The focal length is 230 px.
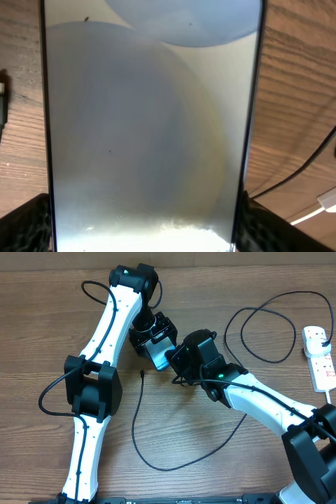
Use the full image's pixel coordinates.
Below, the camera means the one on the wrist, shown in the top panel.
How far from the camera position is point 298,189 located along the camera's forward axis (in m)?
0.386

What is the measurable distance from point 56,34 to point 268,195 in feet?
1.273

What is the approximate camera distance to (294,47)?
166 millimetres

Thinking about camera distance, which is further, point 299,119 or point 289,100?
point 299,119

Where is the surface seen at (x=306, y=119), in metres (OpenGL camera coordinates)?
(0.137, 0.006, -0.239)

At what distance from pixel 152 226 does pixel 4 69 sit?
0.117 meters

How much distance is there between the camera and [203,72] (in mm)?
76

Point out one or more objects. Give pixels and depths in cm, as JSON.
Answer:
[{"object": "glowing phone", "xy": [147, 126], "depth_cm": 7.8}]

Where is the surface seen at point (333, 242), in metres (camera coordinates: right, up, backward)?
(0.524, -0.373, -0.769)

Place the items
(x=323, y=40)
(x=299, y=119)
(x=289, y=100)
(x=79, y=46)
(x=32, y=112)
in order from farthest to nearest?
1. (x=299, y=119)
2. (x=289, y=100)
3. (x=323, y=40)
4. (x=32, y=112)
5. (x=79, y=46)

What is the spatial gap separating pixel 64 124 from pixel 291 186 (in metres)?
0.379

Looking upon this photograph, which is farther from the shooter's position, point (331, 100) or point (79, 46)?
point (331, 100)

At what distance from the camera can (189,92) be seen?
7.7 centimetres

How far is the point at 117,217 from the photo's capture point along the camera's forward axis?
0.084 meters

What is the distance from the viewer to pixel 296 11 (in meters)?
0.146

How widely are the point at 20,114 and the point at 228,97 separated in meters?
0.136

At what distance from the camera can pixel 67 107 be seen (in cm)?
7.2

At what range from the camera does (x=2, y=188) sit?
19.4cm
